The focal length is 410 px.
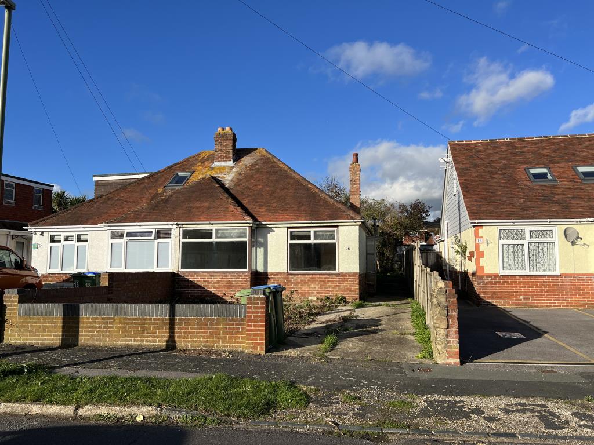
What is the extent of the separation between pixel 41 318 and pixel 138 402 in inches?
169

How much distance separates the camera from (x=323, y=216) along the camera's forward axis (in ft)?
48.0

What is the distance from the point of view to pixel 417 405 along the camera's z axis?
485 centimetres

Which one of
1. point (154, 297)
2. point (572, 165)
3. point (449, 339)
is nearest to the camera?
point (449, 339)

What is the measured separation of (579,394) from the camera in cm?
528

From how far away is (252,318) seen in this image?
7.14 m

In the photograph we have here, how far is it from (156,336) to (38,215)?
24661mm

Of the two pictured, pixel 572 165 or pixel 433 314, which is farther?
pixel 572 165

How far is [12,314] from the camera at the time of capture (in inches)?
309

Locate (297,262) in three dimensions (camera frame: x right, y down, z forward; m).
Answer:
(0.01, 1.43, 14.88)

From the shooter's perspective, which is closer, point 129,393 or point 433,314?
point 129,393

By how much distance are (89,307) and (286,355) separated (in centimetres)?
378

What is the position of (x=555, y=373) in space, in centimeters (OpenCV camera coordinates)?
(387, 227, 621)

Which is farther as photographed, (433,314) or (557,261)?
(557,261)

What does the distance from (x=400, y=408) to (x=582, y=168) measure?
14.7 m

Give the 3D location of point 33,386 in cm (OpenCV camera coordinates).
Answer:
(-329, 206, 518)

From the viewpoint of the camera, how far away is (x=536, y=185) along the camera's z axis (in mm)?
14781

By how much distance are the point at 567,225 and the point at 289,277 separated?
9.17m

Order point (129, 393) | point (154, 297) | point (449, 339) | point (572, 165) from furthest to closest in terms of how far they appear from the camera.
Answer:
point (572, 165) > point (154, 297) > point (449, 339) > point (129, 393)

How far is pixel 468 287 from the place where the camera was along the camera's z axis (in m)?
14.6

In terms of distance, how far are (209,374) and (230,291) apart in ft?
28.8

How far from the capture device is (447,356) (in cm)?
665

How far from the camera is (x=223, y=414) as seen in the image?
4.55 metres
